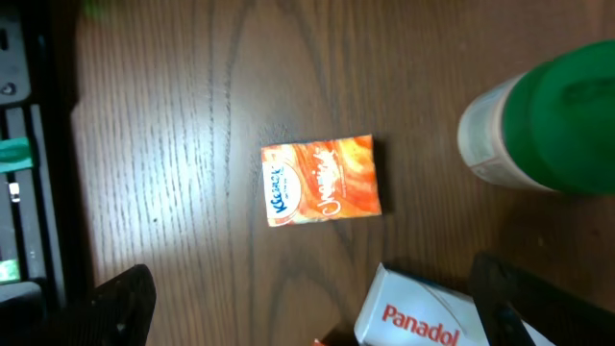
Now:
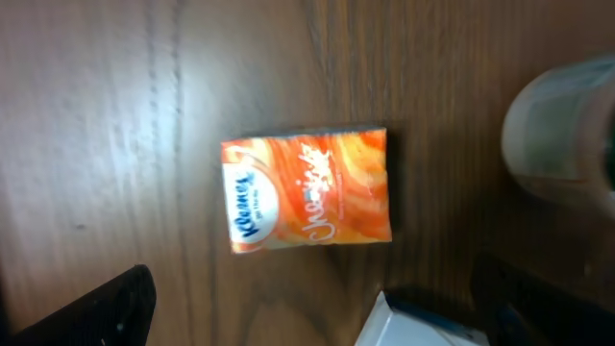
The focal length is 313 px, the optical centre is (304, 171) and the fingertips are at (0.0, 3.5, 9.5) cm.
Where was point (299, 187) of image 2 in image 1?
[314, 176]
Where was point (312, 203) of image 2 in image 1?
[323, 186]
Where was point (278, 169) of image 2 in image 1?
[299, 164]
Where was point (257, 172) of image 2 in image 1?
[285, 166]
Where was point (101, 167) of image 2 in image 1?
[172, 175]
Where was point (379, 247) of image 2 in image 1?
[376, 226]
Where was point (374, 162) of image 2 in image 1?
[364, 157]
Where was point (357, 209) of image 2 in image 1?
[355, 189]
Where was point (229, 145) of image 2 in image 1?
[266, 149]
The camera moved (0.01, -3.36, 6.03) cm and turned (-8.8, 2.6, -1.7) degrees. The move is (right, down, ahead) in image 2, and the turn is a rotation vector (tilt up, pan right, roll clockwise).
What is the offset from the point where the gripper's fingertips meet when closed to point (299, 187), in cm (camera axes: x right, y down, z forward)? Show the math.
Same point in image 1: (314, 176)
Lens distortion: small
Corrected for the turn = (314, 176) rotated by (8.8, -2.6, 1.7) degrees = (300, 128)
Disparity in y = 128 - 187 = -59 px
Pixels from centre = 128 - 171 = -43 px
Depth = (focal length * move down - pixels from centre * move ahead) / disparity = (313 * (-3.36) - (-43) * 6.03) / (-59) = (-1051.68 - (-259.29)) / (-59) = -792.39 / (-59) = 13.4 cm
Right of the camera = (x - centre x) * depth / focal length = (299 - 304) * 13.4 / 313 = -0.2 cm
Down from the camera = (y - centre y) * depth / focal length = (187 - 171) * 13.4 / 313 = 0.7 cm
From the fingertips = (right, down, depth) - fingertips = (-0.2, 0.7, 13.4) - (0.0, 3.5, 9.5) = (-0.2, -2.8, 3.9) cm
Is that point where the fingertips would close? no
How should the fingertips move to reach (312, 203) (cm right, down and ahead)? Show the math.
Same point in image 1: (323, 186)
Lens distortion: small
Corrected for the turn = (323, 186) rotated by (8.8, -2.6, 1.7) degrees = (309, 138)
Disparity in y = 138 - 203 = -65 px
Pixels from centre = 138 - 171 = -33 px
Depth = (focal length * move down - pixels from centre * move ahead) / disparity = (313 * (-3.36) - (-33) * 6.03) / (-65) = (-1051.68 - (-198.99)) / (-65) = -852.69 / (-65) = 13.1 cm
Right of the camera = (x - centre x) * depth / focal length = (312 - 304) * 13.1 / 313 = 0.3 cm
Down from the camera = (y - centre y) * depth / focal length = (203 - 171) * 13.1 / 313 = 1.3 cm
From the fingertips = (right, down, depth) - fingertips = (0.3, 1.3, 13.1) - (0.0, 3.5, 9.5) = (0.3, -2.2, 3.6) cm
Is that point where the fingertips would close? no
